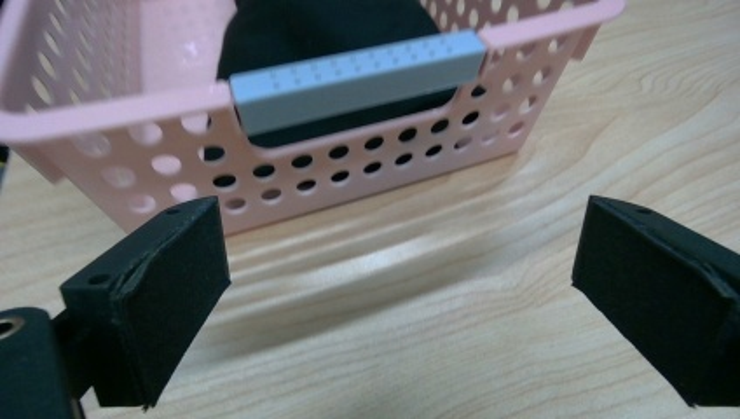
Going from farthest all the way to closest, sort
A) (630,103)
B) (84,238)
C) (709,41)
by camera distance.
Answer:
1. (709,41)
2. (630,103)
3. (84,238)

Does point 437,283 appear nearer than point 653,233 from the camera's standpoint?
No

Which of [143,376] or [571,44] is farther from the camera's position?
[571,44]

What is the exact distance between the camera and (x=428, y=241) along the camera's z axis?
0.17 m

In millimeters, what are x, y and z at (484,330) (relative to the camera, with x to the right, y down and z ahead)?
(45, 48, 150)

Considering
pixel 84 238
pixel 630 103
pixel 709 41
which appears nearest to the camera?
pixel 84 238

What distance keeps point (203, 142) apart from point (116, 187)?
35 mm

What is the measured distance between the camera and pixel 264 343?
14.7 cm

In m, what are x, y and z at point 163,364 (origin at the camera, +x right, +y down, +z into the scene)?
(-0.038, 0.028, 0.068)

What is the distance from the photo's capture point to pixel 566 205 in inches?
7.32

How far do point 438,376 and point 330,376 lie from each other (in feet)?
0.13

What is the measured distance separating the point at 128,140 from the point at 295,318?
8.7 centimetres

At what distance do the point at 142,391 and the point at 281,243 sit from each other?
109 millimetres

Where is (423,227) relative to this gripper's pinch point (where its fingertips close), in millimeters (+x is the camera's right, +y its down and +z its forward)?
(15, 1, 64)

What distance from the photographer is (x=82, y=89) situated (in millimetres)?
155

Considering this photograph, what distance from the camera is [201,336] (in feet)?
0.48

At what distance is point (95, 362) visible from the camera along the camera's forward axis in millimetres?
60

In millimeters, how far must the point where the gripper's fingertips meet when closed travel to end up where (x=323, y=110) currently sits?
44

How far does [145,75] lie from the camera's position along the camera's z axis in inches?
9.49

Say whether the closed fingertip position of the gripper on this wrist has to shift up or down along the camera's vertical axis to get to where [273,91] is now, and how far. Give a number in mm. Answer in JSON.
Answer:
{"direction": "up", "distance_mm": 40}

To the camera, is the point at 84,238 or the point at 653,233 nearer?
the point at 653,233

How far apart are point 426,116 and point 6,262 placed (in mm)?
191

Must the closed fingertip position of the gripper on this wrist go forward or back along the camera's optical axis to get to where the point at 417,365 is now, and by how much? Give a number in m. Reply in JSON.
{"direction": "forward", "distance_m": 0.029}

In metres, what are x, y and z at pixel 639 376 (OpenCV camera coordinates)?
(0.101, 0.063, 0.141)

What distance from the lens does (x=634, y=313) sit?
2.98 inches

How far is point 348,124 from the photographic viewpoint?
0.15 m

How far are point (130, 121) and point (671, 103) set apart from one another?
0.29m
